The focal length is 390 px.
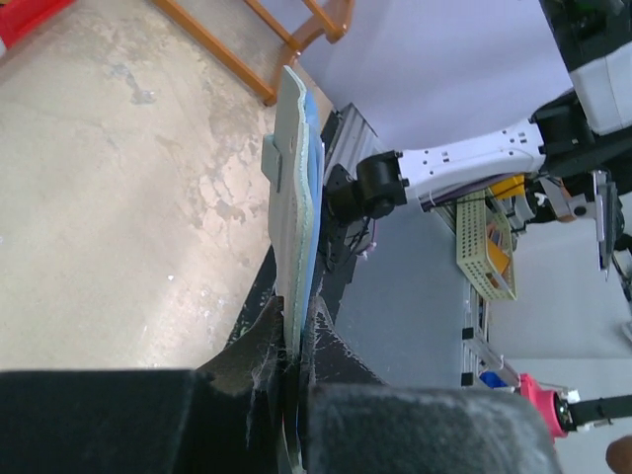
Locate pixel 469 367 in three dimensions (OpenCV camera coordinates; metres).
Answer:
(0.343, 0.294, 0.881)

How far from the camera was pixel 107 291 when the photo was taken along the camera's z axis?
1.229 feet

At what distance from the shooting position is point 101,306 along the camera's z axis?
36.7cm

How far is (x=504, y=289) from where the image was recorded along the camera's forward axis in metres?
1.006

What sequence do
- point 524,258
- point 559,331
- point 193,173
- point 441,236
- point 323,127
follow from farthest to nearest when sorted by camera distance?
point 524,258
point 559,331
point 441,236
point 323,127
point 193,173

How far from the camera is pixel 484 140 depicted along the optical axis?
53.7 centimetres

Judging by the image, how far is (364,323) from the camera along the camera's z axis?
0.649 meters

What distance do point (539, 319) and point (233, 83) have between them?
9.726 feet

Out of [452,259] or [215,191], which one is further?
[452,259]

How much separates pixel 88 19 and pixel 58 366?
39.4cm

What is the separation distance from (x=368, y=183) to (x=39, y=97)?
1.343 feet

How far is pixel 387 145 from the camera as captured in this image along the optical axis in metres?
0.906

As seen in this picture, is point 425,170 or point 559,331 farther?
point 559,331

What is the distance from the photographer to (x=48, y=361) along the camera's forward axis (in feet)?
1.061

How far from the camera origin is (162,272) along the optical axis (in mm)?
423

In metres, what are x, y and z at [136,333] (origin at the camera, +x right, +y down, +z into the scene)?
(-0.185, 0.093, 0.383)

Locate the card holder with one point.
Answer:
(297, 189)

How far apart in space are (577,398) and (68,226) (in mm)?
1135
